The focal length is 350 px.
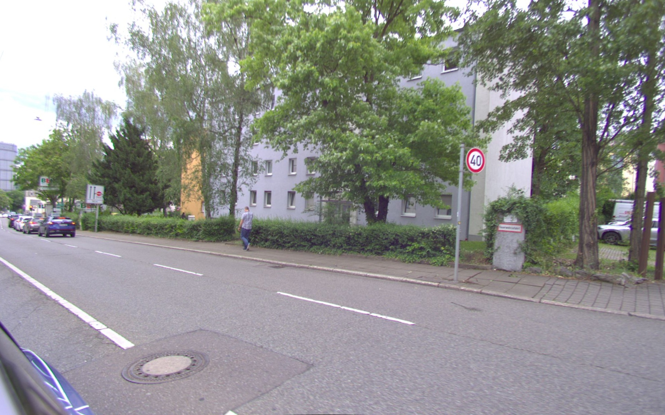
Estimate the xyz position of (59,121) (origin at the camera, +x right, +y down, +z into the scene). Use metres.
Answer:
(-29.99, -9.28, 38.65)

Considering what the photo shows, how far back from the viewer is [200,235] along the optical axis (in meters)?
19.5

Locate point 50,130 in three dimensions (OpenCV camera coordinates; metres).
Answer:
(-36.70, -9.76, 45.78)

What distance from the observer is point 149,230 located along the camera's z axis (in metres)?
24.4

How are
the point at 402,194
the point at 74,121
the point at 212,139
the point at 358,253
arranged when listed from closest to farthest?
the point at 402,194, the point at 358,253, the point at 212,139, the point at 74,121

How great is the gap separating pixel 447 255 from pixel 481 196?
9.59 meters

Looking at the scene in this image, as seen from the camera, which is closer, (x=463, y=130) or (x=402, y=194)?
(x=402, y=194)

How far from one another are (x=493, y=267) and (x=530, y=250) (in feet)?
3.31

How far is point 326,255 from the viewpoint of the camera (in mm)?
12785

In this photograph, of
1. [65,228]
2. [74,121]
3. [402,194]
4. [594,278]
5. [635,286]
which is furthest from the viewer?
[74,121]

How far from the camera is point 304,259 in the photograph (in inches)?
468

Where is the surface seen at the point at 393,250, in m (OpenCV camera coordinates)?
(2.17, 1.43, 11.37)

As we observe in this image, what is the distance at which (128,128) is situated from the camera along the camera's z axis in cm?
3181

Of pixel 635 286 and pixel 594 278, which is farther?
pixel 594 278

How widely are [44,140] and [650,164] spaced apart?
66265 millimetres

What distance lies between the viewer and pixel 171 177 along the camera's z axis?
78.4ft

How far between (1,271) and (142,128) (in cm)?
2824

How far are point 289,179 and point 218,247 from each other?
12.9 m

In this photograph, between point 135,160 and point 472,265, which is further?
point 135,160

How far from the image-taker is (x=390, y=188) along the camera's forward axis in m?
11.7

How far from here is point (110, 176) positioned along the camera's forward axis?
33.5 meters

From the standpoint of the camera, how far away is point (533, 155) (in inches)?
412

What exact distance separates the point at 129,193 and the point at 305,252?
24.1 metres
